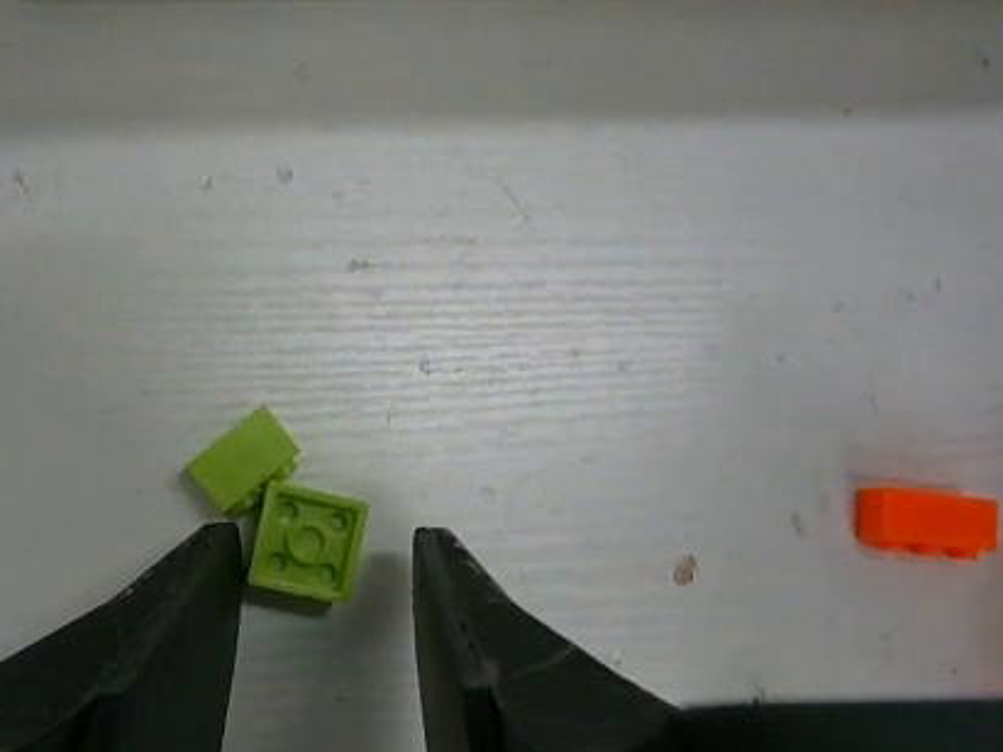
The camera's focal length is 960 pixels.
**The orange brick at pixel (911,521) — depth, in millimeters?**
173

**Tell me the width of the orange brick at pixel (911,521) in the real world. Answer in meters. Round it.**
0.01

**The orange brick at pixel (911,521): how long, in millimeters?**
26

